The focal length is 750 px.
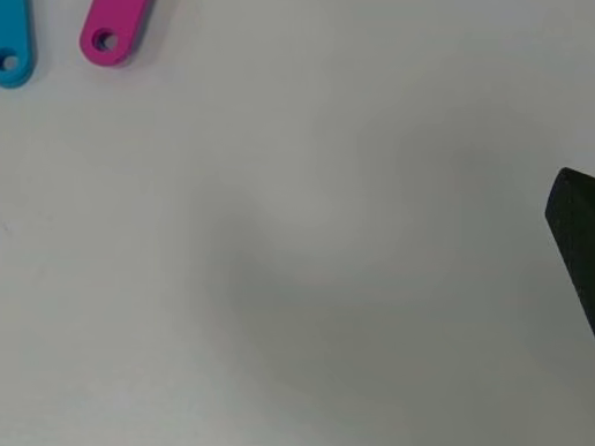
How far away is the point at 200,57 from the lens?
281 mm

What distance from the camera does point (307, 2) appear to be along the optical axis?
0.286m

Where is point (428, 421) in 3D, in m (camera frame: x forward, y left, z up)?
(0.250, -0.042, -0.065)

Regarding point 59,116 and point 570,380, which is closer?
point 570,380

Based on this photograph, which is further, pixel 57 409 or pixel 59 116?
pixel 59 116

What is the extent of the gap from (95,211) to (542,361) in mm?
161

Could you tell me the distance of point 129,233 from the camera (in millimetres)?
265

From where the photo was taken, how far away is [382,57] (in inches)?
11.05

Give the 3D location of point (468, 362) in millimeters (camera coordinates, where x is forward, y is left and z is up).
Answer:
(255, -55, -46)

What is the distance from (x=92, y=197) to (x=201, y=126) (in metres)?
0.048

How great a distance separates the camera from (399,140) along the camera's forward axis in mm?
273

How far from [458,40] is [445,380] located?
4.80 inches

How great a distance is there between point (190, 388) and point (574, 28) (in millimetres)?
187

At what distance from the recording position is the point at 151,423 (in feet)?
0.819

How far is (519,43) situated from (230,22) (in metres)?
0.106

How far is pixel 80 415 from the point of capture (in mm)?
250

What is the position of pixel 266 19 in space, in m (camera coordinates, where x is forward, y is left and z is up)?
(0.284, 0.012, 0.077)

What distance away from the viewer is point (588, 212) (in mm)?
114

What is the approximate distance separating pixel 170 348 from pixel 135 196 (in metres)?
0.057

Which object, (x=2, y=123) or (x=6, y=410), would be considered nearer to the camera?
(x=6, y=410)

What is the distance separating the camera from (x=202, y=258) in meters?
0.263
